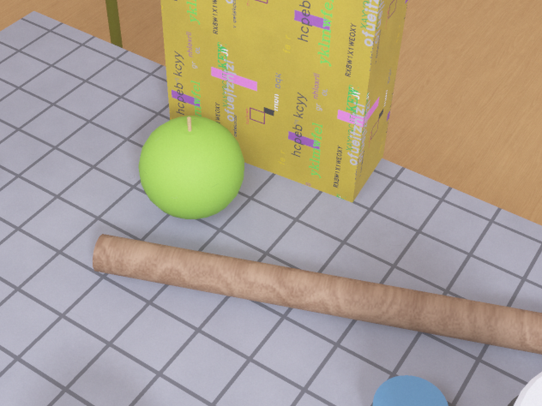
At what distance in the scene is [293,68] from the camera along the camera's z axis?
0.535 m

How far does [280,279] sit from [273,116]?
12.6 centimetres

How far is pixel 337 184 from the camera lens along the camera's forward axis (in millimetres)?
583

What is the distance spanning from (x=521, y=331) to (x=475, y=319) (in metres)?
0.027

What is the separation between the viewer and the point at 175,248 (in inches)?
20.50

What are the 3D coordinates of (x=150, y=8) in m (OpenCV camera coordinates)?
(-0.336, -0.545, 2.301)

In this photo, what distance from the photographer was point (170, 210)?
1.790 ft

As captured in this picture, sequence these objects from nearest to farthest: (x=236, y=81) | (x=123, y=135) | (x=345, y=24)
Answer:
(x=345, y=24) < (x=236, y=81) < (x=123, y=135)

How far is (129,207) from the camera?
1.902 feet

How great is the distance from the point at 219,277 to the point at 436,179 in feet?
4.532

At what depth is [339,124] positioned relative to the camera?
0.547m

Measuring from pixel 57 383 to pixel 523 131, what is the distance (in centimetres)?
166.7

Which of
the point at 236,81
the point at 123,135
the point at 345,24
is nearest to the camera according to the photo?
the point at 345,24

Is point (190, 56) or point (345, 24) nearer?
point (345, 24)

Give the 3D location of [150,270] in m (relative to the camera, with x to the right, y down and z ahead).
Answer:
(-0.075, 0.042, 0.515)

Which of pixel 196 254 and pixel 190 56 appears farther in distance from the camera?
pixel 190 56

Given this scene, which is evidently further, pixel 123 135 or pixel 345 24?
pixel 123 135

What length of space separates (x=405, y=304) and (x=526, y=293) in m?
0.093

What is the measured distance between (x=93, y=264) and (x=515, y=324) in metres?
0.261

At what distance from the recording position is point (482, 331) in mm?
487

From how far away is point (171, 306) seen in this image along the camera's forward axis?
0.519m

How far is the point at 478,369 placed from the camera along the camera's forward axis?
49.1 cm

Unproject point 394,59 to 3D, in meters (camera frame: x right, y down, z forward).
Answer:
(0.083, -0.096, 0.553)
